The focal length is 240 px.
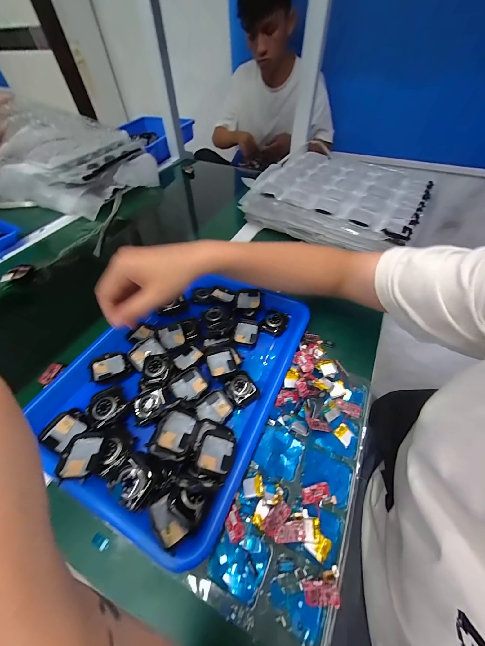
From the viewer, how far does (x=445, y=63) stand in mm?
468

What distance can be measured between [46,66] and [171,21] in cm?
75.8

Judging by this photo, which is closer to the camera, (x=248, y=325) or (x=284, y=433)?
(x=284, y=433)

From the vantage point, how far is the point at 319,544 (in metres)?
0.22

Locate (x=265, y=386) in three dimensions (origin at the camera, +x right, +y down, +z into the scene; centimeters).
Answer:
(3.0, 8.1, 31.1)

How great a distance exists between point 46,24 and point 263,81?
1.00 meters

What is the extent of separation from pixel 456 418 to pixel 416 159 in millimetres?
938

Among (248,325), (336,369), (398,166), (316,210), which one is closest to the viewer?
(336,369)

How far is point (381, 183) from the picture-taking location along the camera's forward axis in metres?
0.48

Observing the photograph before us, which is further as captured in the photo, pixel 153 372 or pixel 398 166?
pixel 398 166

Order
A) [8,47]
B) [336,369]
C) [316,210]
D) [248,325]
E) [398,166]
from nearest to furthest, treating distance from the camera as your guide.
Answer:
1. [336,369]
2. [248,325]
3. [316,210]
4. [398,166]
5. [8,47]

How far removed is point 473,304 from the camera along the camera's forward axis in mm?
210

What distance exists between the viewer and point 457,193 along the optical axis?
82.7 cm

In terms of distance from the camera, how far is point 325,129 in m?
0.79

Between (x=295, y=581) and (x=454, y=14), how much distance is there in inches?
28.57

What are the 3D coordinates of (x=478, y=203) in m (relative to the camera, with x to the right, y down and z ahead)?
(0.822, -0.416, 0.846)

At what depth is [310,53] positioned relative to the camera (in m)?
0.54

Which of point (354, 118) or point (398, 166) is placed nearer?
point (354, 118)

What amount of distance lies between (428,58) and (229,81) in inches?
26.71

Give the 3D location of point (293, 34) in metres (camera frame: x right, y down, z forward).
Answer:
(0.143, -0.813, 0.683)

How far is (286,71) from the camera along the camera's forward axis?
69.9 centimetres

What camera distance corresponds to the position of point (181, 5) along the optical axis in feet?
2.41

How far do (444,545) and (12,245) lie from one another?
2.702ft
